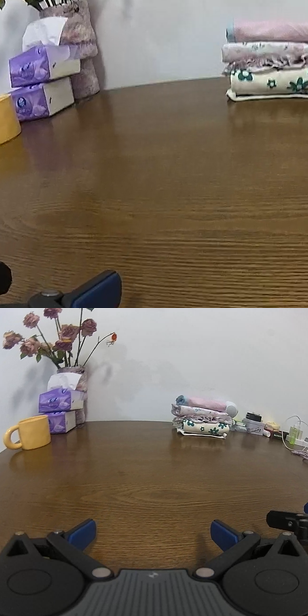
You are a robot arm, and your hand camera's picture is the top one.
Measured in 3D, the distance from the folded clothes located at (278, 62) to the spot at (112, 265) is 0.408 meters.
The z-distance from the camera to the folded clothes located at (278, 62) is 0.475 meters.
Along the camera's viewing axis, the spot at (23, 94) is 0.662 meters out.
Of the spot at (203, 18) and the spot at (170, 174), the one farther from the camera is the spot at (203, 18).
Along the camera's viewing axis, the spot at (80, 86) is 0.771 meters out.
